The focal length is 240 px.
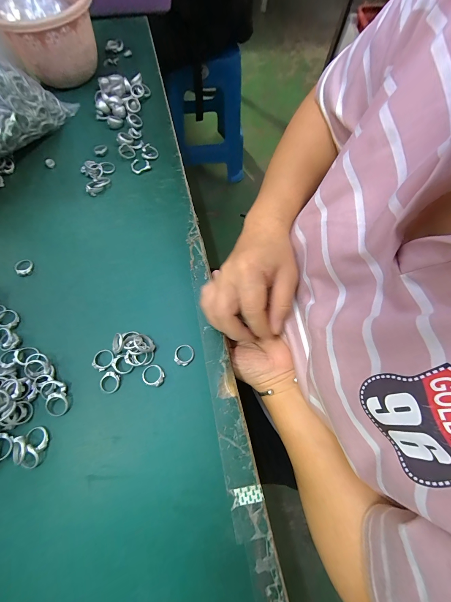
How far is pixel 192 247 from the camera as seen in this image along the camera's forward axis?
0.304m

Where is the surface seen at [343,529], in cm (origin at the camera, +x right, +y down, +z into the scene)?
(9.1, 17.8, 18.4)

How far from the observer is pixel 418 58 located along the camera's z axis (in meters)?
0.167

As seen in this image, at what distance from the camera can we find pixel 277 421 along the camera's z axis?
0.797 feet

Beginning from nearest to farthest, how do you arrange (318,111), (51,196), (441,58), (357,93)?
(441,58) → (357,93) → (318,111) → (51,196)

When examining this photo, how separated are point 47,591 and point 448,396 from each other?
314mm

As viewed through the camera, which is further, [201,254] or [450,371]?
[201,254]

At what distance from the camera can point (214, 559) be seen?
0.186 metres

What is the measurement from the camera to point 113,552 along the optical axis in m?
0.186

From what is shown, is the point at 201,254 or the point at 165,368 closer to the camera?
the point at 165,368

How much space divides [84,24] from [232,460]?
0.598 meters

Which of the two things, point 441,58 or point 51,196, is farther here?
point 51,196

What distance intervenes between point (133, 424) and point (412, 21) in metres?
0.365

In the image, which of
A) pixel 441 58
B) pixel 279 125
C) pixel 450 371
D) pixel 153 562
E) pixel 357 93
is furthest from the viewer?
pixel 279 125

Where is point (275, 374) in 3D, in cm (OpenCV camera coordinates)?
(5.1, 7.9, 25.5)

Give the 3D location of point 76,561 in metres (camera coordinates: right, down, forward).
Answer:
(-0.125, 0.218, 0.183)

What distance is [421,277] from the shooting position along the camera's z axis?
5.87 inches

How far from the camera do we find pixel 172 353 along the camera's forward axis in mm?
249

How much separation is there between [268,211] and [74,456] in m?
0.305

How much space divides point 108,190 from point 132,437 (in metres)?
0.312

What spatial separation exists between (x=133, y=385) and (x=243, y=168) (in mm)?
1263

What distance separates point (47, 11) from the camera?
36.8 cm

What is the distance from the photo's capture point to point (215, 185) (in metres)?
1.293
